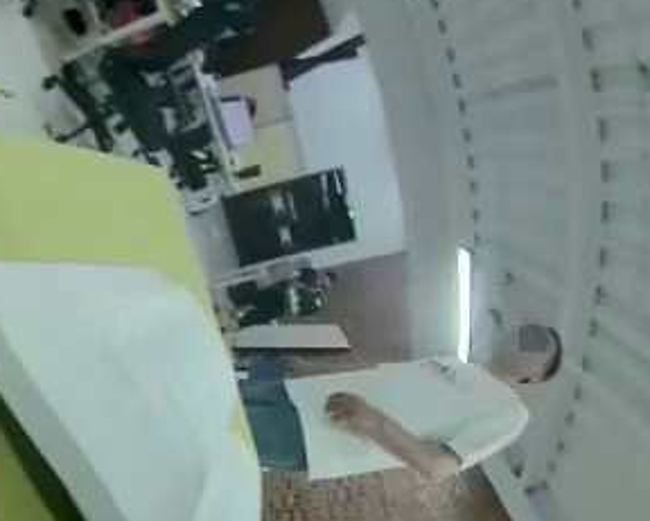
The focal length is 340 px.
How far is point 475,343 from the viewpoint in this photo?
3974mm

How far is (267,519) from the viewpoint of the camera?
7.859ft

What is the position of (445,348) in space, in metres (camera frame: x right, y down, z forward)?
(1.523, 0.998, 4.352)

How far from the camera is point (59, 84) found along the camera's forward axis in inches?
58.30

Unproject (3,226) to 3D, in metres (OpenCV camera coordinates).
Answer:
(-0.146, -0.030, 0.122)

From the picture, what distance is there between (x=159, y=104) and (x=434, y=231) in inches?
124.18

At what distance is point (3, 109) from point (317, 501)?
348.9 centimetres

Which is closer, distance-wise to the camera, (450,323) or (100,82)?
(100,82)

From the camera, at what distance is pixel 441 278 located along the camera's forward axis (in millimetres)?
4209

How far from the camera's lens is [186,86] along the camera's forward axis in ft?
6.793

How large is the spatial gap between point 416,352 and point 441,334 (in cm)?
49.1

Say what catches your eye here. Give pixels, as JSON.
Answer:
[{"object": "book", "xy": [143, 438]}, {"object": "person", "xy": [434, 416]}]

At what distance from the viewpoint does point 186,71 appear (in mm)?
2063

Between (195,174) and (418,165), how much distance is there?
2439 mm

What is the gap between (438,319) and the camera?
4.343 metres

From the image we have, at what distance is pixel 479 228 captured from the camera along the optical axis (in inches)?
144.88

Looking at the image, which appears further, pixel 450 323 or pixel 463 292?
pixel 450 323
